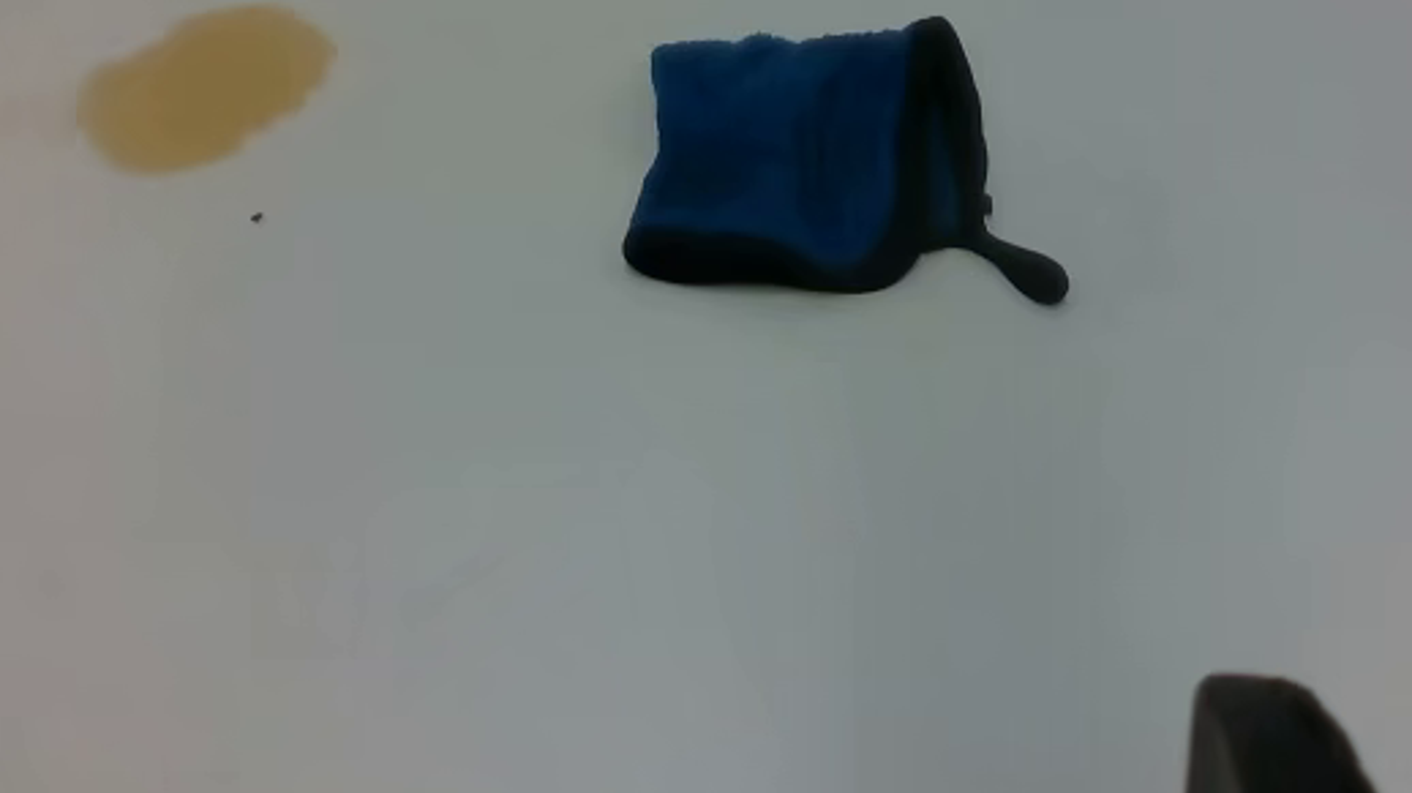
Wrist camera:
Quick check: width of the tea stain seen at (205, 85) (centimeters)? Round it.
9 centimeters
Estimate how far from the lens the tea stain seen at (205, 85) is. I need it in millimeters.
620 millimeters
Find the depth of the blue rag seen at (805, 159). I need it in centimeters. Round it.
58 centimeters
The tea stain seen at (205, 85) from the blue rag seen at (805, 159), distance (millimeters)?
228 millimeters
